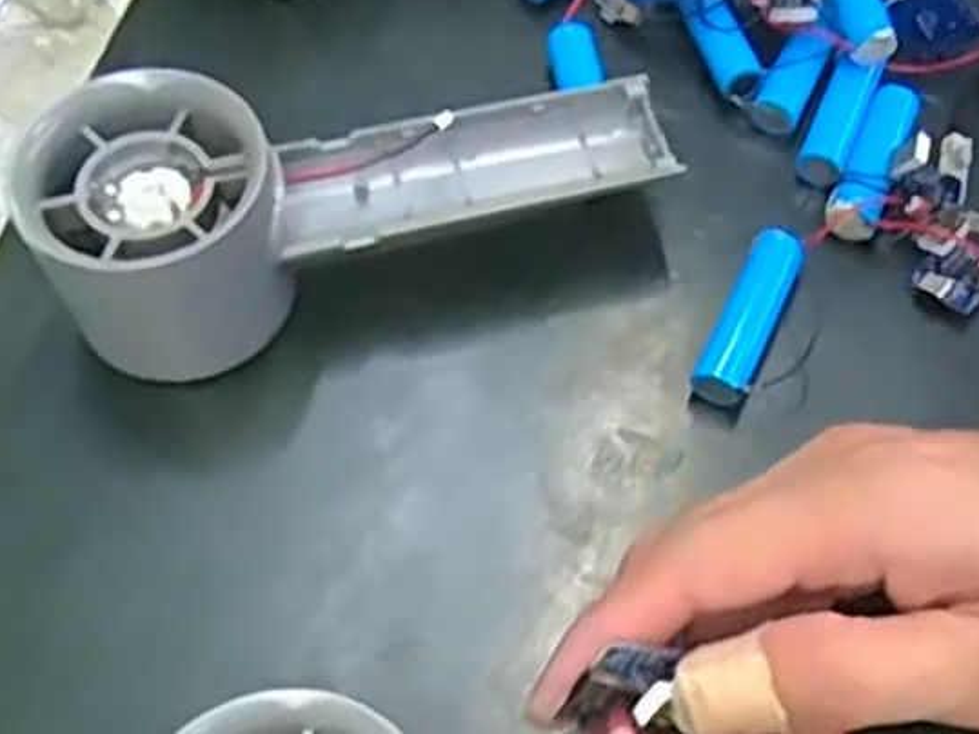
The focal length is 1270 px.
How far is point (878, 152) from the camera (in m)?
0.359
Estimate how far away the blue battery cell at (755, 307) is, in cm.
33.8
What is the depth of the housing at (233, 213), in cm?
32.6
